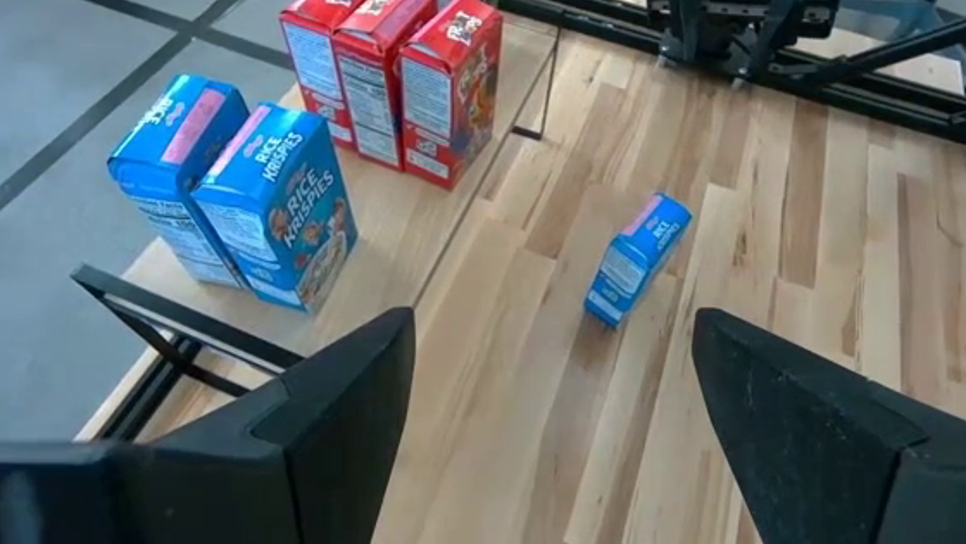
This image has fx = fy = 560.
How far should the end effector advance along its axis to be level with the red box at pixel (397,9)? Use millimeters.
306 millimeters along the approach axis.
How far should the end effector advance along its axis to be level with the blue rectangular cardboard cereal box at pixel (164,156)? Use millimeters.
192 millimeters along the approach axis.
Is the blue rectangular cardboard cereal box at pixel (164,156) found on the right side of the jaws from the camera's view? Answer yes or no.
no
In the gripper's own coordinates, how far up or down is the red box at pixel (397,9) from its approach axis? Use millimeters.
Go 72 millimeters up.
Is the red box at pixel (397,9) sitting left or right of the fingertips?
Looks like left.
